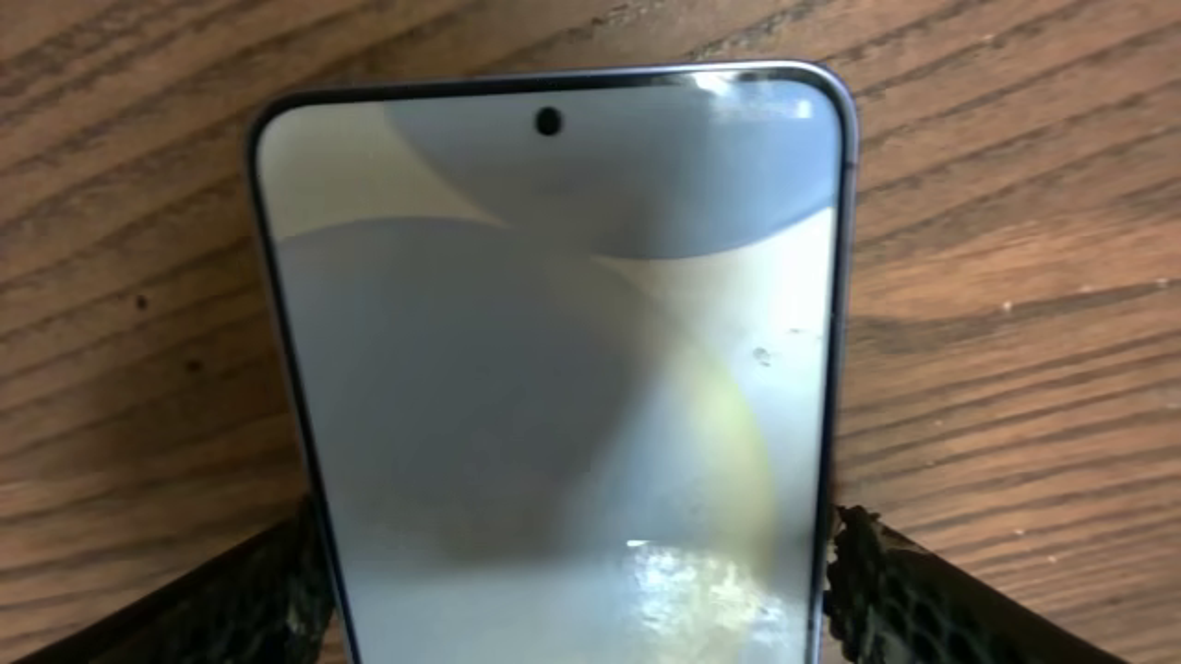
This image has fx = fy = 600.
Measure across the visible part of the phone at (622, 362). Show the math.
True span ~ 7.9 cm
Endpoints: (286, 365), (838, 361)
Span in the image = sqrt((838 - 286)**2 + (365 - 361)**2) = 552 px
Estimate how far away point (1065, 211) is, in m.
0.09
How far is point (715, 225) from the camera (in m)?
0.08
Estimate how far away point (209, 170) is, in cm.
8.0
